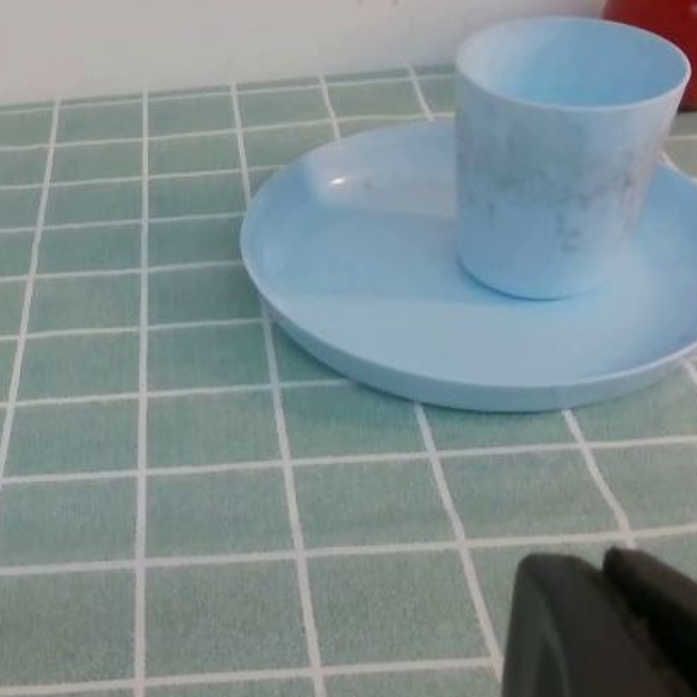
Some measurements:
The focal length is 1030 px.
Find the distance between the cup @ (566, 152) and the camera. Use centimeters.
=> The cup @ (566, 152) sits about 29.8 cm away.
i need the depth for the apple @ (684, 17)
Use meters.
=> It's 0.395 m away.
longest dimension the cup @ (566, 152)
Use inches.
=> It comes to about 3.5 in.
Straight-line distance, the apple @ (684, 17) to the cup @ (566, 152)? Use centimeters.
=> They're about 14.4 cm apart.
